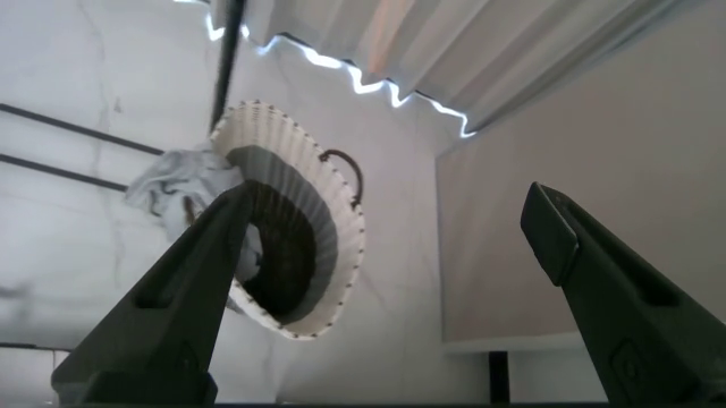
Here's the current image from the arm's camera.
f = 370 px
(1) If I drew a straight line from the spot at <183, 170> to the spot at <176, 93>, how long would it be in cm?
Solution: Roughly 76.2 centimetres.
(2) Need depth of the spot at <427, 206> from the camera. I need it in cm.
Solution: Roughly 151.1 centimetres from the viewpoint.
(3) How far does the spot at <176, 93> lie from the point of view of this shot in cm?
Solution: Roughly 123.0 centimetres.
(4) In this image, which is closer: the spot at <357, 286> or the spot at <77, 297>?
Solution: The spot at <77, 297> is closer to the camera.
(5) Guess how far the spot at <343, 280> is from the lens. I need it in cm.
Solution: Somewhere near 80.7 centimetres.
